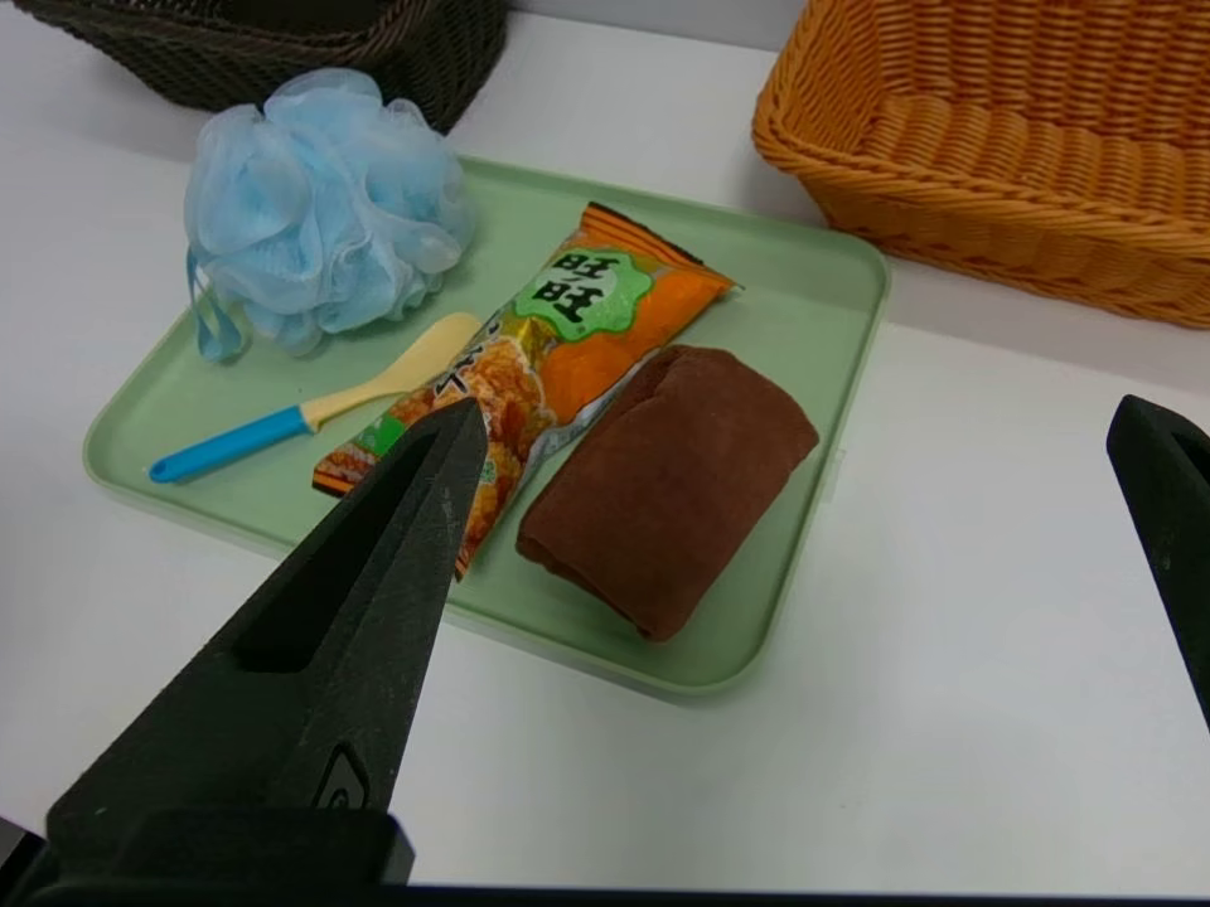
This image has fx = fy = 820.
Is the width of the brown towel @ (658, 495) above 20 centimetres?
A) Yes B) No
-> B
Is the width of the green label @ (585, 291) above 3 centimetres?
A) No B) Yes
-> B
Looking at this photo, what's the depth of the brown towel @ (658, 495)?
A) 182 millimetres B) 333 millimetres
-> B
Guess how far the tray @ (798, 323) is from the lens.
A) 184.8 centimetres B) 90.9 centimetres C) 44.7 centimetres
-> C
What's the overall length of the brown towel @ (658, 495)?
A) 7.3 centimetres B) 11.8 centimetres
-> B
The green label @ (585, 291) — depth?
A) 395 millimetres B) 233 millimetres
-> A
